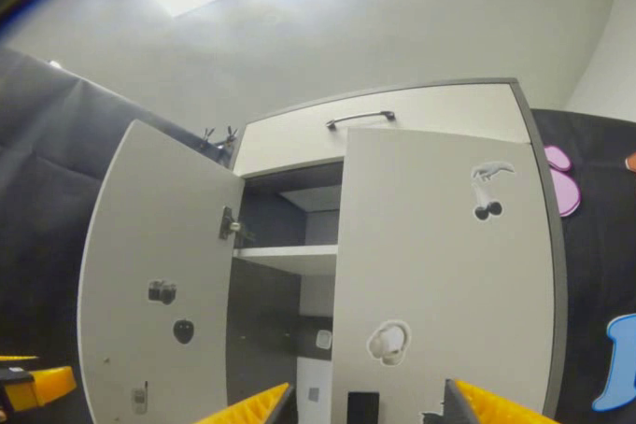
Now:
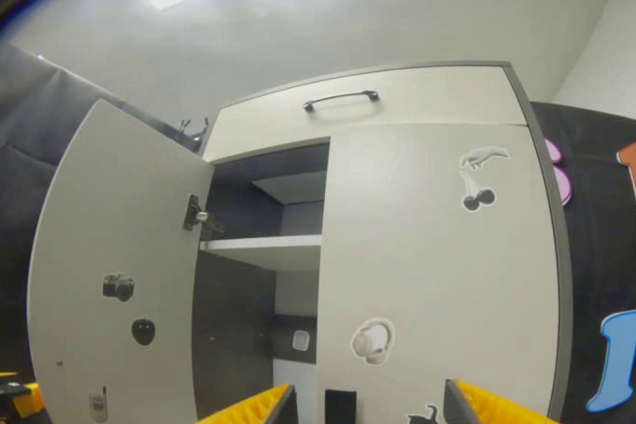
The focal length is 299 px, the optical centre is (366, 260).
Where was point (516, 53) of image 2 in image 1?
[524, 61]
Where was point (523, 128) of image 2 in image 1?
[527, 145]
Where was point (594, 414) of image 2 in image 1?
[600, 413]
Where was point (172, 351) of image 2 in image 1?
[208, 350]
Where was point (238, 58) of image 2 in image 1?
[256, 66]
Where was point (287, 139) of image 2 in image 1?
[312, 157]
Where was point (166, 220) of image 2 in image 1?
[203, 231]
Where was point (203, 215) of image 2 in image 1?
[236, 225]
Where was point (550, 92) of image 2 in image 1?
[561, 99]
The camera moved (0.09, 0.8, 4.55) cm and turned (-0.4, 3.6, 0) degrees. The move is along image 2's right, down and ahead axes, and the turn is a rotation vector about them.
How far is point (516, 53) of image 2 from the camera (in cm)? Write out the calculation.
Same point in image 1: (524, 61)
Lens distortion: too large to triangulate
Depth by eye ~ 112.5 cm
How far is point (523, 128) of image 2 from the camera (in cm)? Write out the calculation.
Same point in image 1: (527, 145)
Lens distortion: too large to triangulate
Depth by eye ~ 30.9 cm
